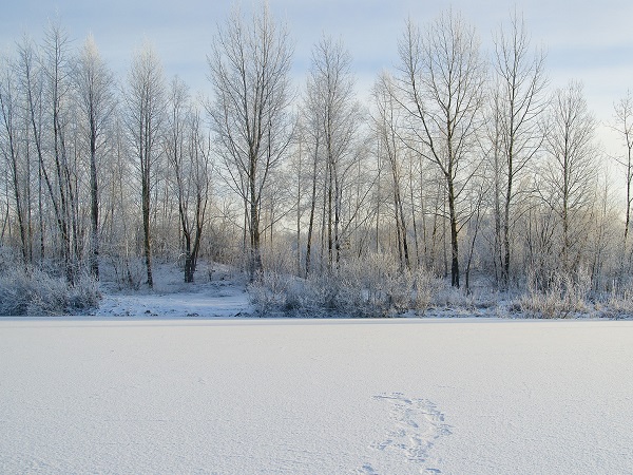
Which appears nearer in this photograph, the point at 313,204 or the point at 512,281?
the point at 512,281

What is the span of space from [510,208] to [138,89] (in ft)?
58.1

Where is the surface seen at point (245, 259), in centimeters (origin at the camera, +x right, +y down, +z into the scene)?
(-342, 105, 2437)

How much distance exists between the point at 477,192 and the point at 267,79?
1025cm

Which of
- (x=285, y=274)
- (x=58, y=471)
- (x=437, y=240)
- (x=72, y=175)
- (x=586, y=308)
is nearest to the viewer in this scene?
(x=58, y=471)

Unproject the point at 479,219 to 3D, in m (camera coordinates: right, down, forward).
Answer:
(8.03, -0.91, 23.84)

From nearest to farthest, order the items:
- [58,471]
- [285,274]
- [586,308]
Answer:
[58,471], [586,308], [285,274]

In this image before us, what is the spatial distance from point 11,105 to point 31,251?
7.40 meters

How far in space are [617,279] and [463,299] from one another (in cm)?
1154

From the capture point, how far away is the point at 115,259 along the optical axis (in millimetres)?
25245

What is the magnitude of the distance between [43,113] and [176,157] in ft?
20.8

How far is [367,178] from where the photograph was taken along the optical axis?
88.4ft

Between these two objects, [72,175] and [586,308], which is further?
[72,175]

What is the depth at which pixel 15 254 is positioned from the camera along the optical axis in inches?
1085

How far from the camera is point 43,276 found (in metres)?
16.3

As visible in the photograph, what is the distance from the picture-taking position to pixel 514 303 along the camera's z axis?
14.9 m

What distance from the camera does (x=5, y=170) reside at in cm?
2717

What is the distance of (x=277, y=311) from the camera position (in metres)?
15.1

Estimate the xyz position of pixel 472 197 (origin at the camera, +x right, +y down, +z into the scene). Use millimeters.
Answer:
(6782, -1724, 21117)

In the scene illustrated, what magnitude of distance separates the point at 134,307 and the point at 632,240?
79.2 ft

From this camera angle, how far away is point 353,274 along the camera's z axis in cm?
1506

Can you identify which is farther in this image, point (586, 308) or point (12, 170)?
point (12, 170)

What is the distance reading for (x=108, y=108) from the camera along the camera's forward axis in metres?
22.4
